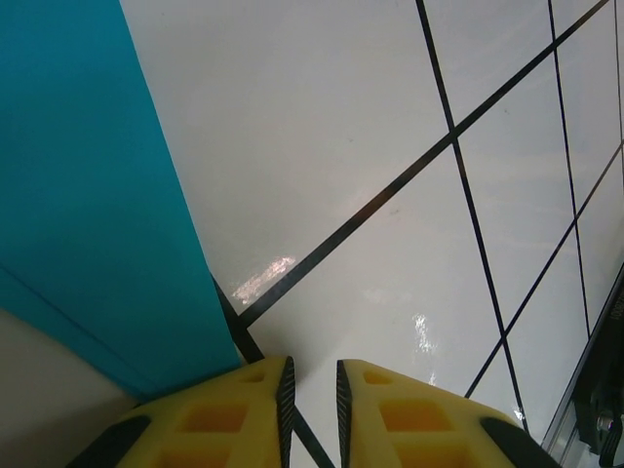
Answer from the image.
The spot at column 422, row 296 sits 13.2 centimeters from the camera.
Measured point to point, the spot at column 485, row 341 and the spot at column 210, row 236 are 13.6 centimeters apart.
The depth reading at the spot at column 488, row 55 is 14.6 centimeters.
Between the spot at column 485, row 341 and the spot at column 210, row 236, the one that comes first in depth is the spot at column 210, row 236.
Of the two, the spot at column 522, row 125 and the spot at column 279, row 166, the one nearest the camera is the spot at column 279, row 166.
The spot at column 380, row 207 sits 11.5 centimeters from the camera.
